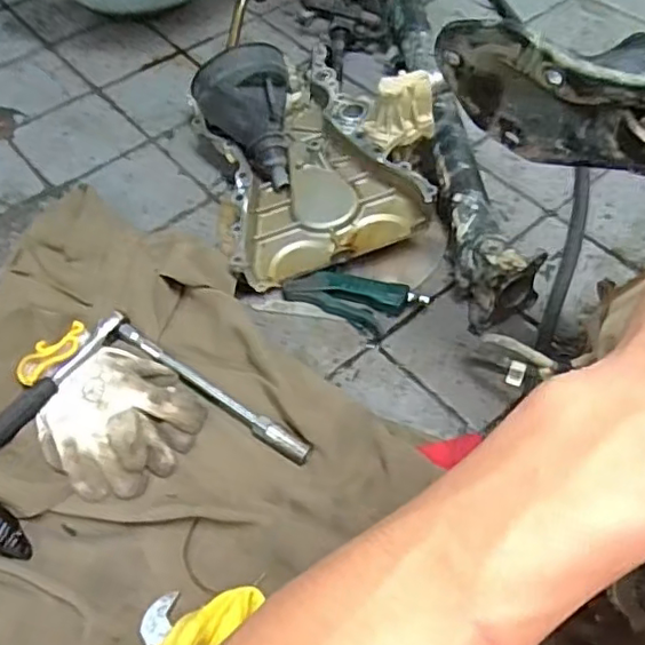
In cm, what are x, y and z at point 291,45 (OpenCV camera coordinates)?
(-4.6, -40.7, 99.5)

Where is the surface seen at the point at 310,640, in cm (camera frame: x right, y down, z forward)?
(-0.4, 9.4, 20.0)

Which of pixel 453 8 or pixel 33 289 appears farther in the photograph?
pixel 453 8

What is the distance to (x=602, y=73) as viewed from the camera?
1.391 ft

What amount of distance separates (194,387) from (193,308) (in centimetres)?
8.3

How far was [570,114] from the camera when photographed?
503 mm

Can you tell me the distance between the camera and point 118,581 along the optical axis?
598mm

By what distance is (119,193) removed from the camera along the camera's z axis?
2.764ft

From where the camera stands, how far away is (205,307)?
0.698 metres

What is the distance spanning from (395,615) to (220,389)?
1.670ft

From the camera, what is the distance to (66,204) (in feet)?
2.585

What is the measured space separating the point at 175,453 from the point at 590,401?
1.637 feet

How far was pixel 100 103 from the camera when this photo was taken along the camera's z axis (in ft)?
3.046

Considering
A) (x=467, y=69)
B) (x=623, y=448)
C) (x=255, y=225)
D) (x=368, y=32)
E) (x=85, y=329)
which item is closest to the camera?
(x=623, y=448)

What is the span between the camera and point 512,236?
31.96 inches

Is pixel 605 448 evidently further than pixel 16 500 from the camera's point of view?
No

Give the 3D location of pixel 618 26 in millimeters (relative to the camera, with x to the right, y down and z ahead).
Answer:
(449, -449, 1030)

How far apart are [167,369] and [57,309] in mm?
136

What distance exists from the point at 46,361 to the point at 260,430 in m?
0.224

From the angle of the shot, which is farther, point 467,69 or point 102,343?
point 102,343

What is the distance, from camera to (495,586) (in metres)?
0.191

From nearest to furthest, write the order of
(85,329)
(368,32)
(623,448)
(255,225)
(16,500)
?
(623,448) → (16,500) → (85,329) → (255,225) → (368,32)

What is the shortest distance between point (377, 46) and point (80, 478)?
72.7 cm
